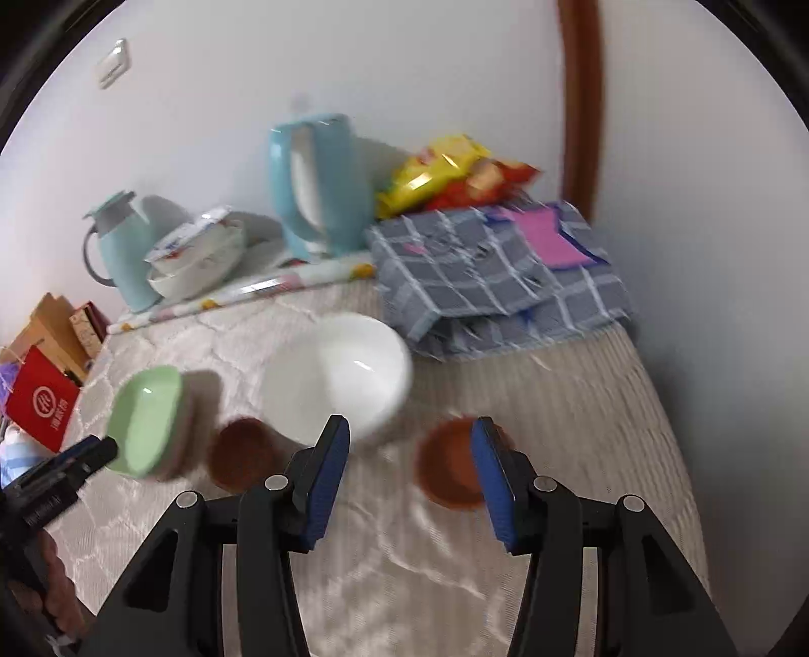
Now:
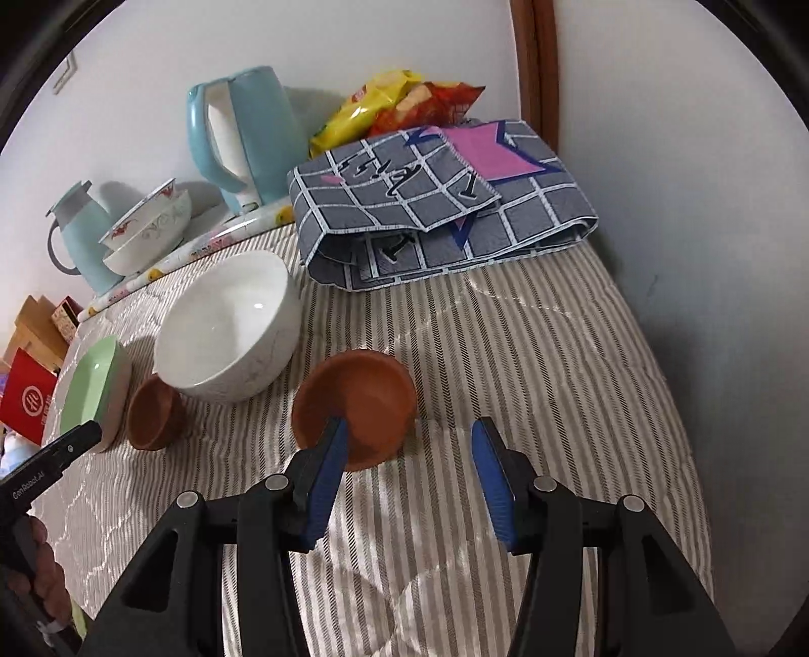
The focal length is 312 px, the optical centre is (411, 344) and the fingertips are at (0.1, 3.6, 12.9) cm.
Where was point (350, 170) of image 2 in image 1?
[431, 242]
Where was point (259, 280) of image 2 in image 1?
[363, 343]
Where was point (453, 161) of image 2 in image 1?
[522, 247]
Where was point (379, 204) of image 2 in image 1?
[465, 284]
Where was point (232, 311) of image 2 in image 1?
[331, 366]
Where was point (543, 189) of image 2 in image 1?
[594, 280]
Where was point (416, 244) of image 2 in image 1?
[493, 322]
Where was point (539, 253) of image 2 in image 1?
[586, 335]
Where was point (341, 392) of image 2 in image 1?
[447, 451]
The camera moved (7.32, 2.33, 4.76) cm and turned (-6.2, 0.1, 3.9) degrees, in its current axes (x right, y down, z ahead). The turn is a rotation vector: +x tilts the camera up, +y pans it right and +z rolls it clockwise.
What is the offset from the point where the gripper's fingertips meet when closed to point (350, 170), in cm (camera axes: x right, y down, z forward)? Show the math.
In image 1: (431, 242)
Lens distortion: too large to triangulate
Estimated depth ≈ 26.9 cm
Right of the camera ≈ -6.0 cm
Down from the camera ≈ -17.2 cm
Offset = (right, down, depth) − fingertips = (-6.0, -17.2, 26.9) − (0.1, 3.6, 12.9) = (-6.1, -20.8, 14.0) cm
Between the fingers? no
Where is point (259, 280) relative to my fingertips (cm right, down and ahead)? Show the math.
In image 1: (363, 343)
Lens distortion: too large to triangulate
Estimated depth ≈ 21.8 cm
Right of the camera ≈ -11.8 cm
Down from the camera ≈ -5.0 cm
Offset = (right, down, depth) − fingertips = (-11.8, -5.0, 21.8) − (0.1, 3.6, 12.9) = (-11.9, -8.6, 8.9) cm
Between the fingers? no
